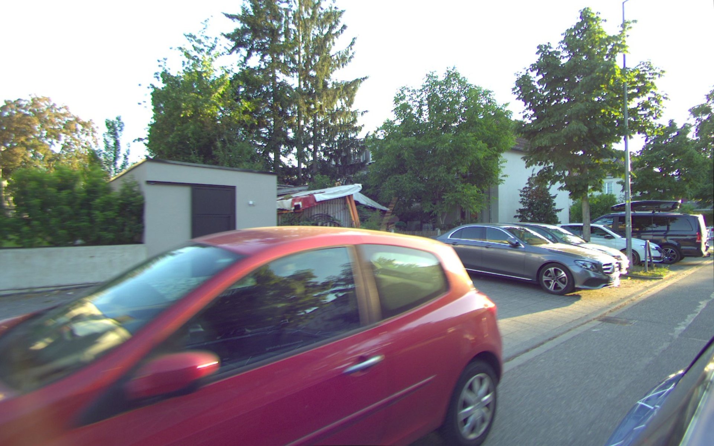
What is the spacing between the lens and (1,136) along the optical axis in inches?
1665

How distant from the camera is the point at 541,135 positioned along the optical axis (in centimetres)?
1228

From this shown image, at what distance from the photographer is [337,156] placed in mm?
28915

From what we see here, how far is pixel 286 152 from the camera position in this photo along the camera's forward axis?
1075 inches

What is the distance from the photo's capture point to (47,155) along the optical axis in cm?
4396

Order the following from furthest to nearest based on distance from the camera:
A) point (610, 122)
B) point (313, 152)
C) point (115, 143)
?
1. point (313, 152)
2. point (115, 143)
3. point (610, 122)

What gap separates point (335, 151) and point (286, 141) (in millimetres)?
3794

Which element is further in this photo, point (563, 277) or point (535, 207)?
point (535, 207)

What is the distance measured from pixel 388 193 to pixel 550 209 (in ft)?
32.8

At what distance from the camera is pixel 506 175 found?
22523mm

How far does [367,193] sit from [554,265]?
44.8ft

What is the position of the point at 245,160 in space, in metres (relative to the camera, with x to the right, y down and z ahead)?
(-5.76, -3.06, 20.05)

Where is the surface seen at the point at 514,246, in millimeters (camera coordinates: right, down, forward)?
(3840, 632, 8713)

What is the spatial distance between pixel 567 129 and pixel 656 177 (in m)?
13.8

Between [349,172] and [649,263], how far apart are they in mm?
19270

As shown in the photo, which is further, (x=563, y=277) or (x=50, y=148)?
(x=50, y=148)

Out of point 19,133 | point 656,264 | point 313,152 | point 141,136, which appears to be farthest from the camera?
point 19,133

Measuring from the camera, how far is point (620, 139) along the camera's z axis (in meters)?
13.0

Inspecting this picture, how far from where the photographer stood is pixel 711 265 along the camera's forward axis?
13080mm

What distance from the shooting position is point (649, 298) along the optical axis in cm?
755

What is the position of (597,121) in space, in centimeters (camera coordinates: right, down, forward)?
(725, -277, 1092)

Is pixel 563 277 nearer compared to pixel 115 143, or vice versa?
pixel 563 277

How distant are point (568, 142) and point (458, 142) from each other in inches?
245
